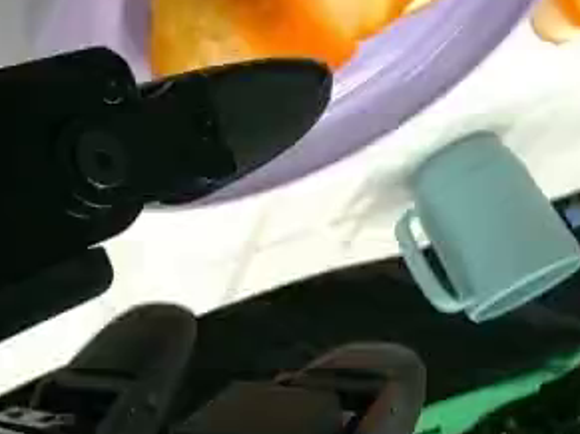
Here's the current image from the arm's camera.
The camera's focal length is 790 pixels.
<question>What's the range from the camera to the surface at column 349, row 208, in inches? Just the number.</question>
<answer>19.4</answer>
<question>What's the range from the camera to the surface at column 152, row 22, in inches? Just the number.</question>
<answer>9.2</answer>
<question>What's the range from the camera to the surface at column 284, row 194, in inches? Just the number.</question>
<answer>16.9</answer>
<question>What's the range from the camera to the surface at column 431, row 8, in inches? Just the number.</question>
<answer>12.5</answer>
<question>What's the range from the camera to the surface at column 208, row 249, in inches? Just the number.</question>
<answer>17.6</answer>
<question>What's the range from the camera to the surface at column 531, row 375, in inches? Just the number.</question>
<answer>38.3</answer>
